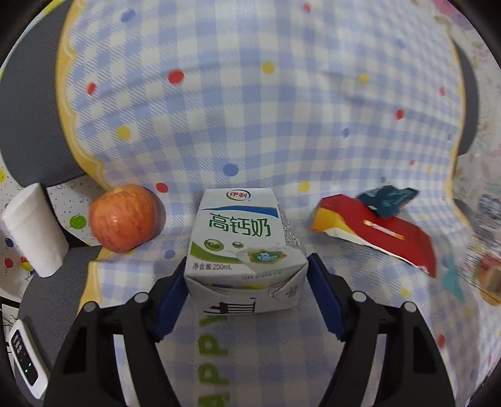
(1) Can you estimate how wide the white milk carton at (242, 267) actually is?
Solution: 6.8 centimetres
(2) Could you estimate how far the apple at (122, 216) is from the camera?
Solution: 15.0 centimetres
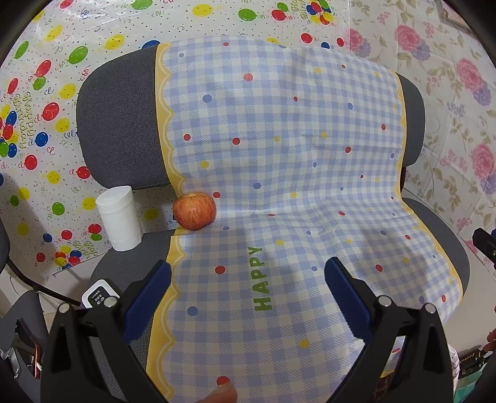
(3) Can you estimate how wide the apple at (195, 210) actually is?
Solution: 7.9 centimetres
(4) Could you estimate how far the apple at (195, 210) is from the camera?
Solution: 32.7 centimetres
